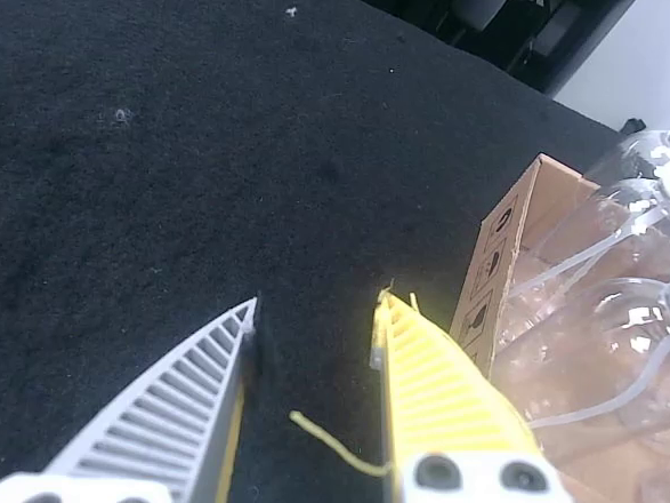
1. Tell me how far into the scene the spot at pixel column 344, row 386 sits, measured from the camera. (in centimeters) Use a full sentence.
The camera sees the spot at pixel column 344, row 386 at a depth of 19.9 cm.
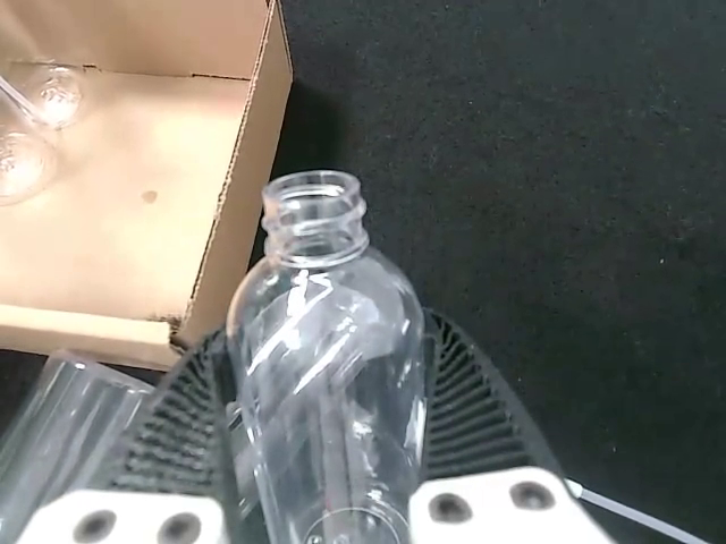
2. Tell me how far into the scene the spot at pixel column 706, row 262 sits, measured from the camera. (in centimeters) Use a full sentence.
The camera sees the spot at pixel column 706, row 262 at a depth of 19.9 cm.
